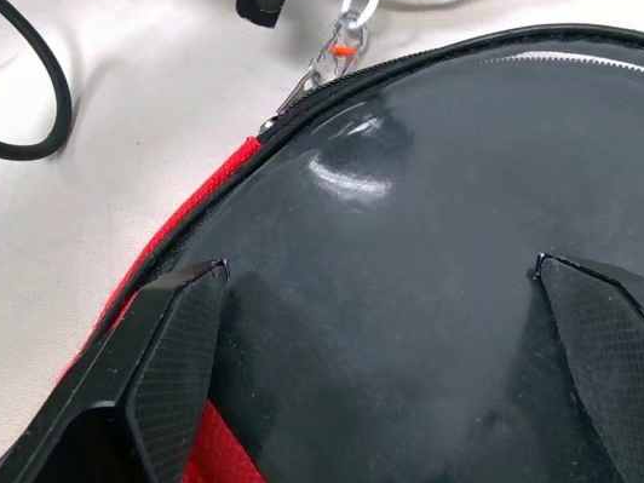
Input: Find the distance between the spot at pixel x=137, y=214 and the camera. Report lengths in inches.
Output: 5.5 inches.
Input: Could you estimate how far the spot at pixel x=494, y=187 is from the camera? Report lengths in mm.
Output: 117 millimetres.
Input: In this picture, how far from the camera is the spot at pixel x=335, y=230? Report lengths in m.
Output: 0.115 metres.
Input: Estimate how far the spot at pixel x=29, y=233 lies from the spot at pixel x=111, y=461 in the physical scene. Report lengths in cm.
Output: 10.2 centimetres.
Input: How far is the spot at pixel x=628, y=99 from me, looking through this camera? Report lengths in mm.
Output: 122 millimetres.
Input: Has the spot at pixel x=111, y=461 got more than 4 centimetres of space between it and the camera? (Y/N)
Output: Y.
